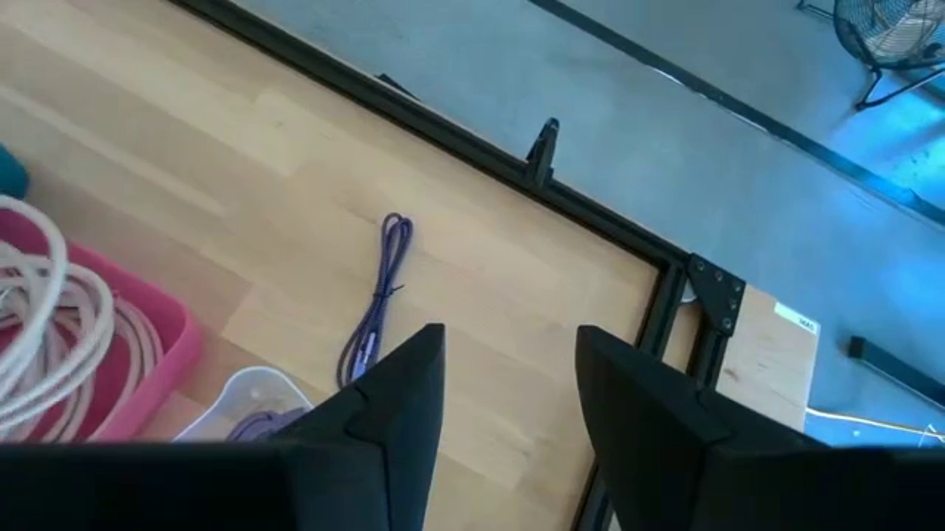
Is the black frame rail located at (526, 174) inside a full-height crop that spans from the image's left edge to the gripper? no
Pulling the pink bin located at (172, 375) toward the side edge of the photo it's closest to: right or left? left
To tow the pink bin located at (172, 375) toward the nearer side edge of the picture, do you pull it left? yes
